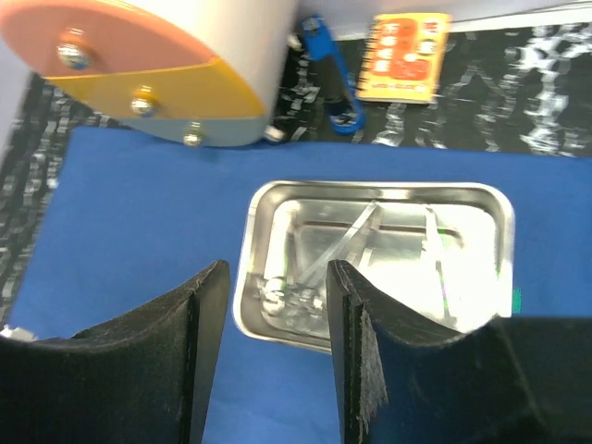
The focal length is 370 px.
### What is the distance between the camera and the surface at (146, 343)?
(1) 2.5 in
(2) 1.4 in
(1)

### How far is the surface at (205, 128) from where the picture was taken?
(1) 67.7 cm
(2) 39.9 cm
(2)

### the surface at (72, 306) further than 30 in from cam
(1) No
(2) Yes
(1)

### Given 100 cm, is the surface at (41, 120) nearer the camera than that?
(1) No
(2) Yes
(2)

